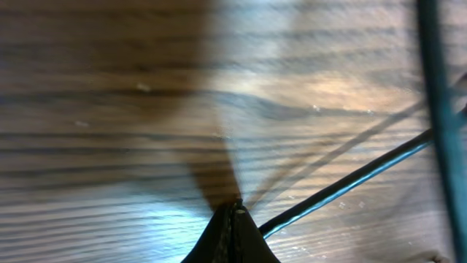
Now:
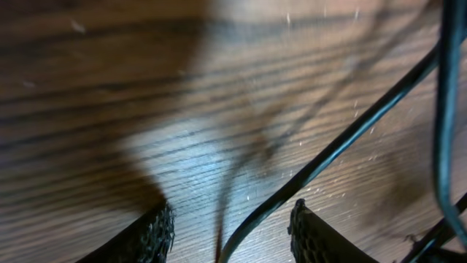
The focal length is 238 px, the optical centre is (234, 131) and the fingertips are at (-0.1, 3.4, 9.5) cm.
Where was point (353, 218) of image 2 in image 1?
out of view
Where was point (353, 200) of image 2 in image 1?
[331, 262]
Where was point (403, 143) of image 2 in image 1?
[385, 219]
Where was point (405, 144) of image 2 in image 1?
[385, 219]
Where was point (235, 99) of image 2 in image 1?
[254, 163]
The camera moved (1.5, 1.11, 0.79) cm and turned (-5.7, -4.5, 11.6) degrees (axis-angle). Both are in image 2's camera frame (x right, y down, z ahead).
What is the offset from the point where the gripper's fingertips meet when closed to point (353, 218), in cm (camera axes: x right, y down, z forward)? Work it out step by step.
Match in image 1: out of view, so can't triangulate
Estimated depth ~ 15.2 cm
Right of the camera = (x - centre x) * depth / focal length = (353 - 234) * 15.2 / 238 = 7.6 cm
Down from the camera = (y - centre y) * depth / focal length = (218 - 131) * 15.2 / 238 = 5.6 cm
From the fingertips = (right, down, depth) - fingertips = (7.6, 5.6, 15.2) - (-0.1, 3.4, 9.5) = (7.7, 2.2, 5.7) cm
Between the fingers? no
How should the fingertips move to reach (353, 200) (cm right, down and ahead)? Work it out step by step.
Match in image 1: (331, 262)
Lens distortion: small
With the camera's turn undone = (331, 262) rotated by (5.7, 4.5, -11.6) degrees = (371, 214)
Parallax in x = 371 - 353 = 18 px
Pixels from centre = 371 - 234 = 137 px
Depth = (focal length * move right - pixels from centre * move ahead) / parallax = (238 * 1.5 - 137 * 0.79) / 18 = (357 - 108.23) / 18 = 248.77 / 18 = 13.8 cm
Right of the camera = (x - centre x) * depth / focal length = (353 - 234) * 13.8 / 238 = 6.9 cm
Down from the camera = (y - centre y) * depth / focal length = (200 - 131) * 13.8 / 238 = 4.0 cm
From the fingertips = (right, down, depth) - fingertips = (6.9, 4.0, 13.8) - (-0.1, 3.4, 9.5) = (7.0, 0.6, 4.3) cm
Between the fingers? no
